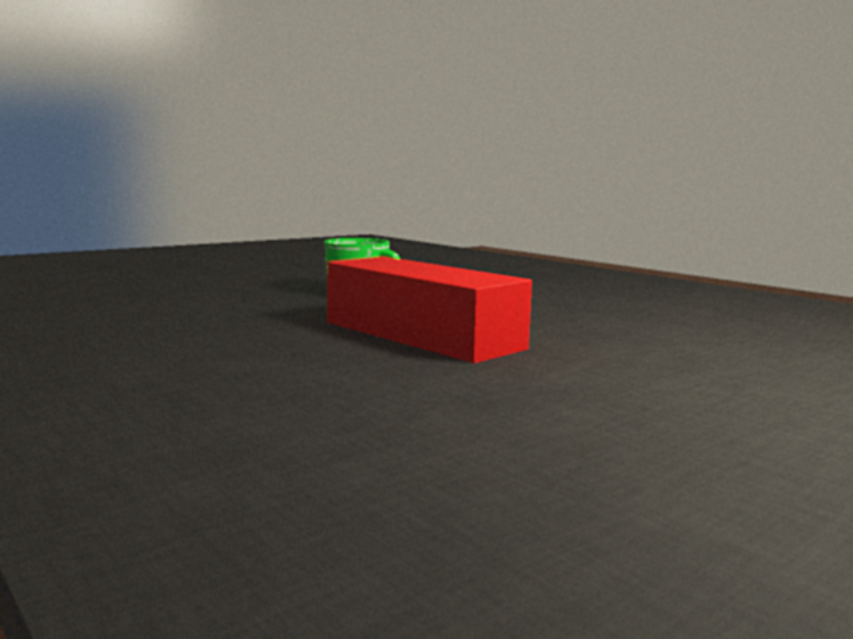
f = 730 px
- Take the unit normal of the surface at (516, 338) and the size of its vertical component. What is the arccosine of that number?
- 90 degrees
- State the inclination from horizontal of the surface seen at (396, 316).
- 90 degrees
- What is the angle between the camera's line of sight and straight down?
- 78 degrees
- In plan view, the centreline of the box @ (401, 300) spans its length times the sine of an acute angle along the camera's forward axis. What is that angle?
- 46 degrees
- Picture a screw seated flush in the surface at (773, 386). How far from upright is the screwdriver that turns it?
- 0 degrees
